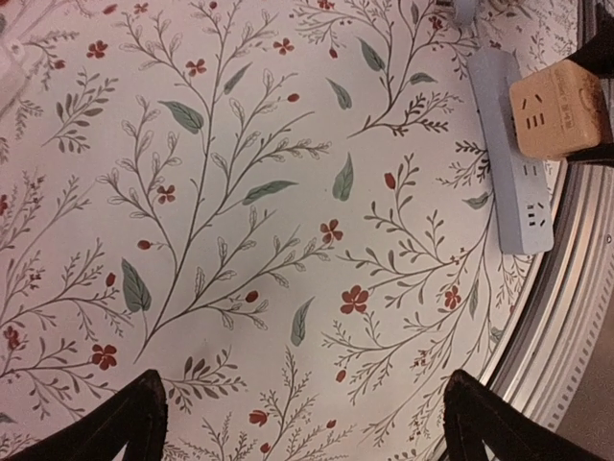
(1) Estimate the real-world distance between pixel (x=68, y=185) and pixel (x=482, y=91). Give it in meters. Digits only.
Solution: 0.310
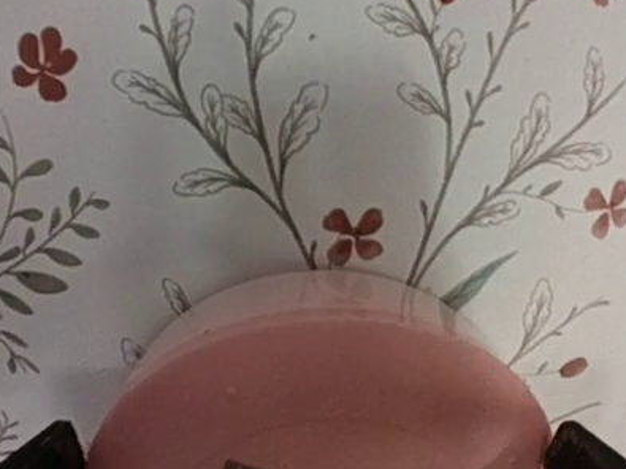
(2) Estimate the real-world distance between pixel (x=511, y=138) and pixel (x=442, y=78). Give it in meters. Digits only.
Solution: 0.020
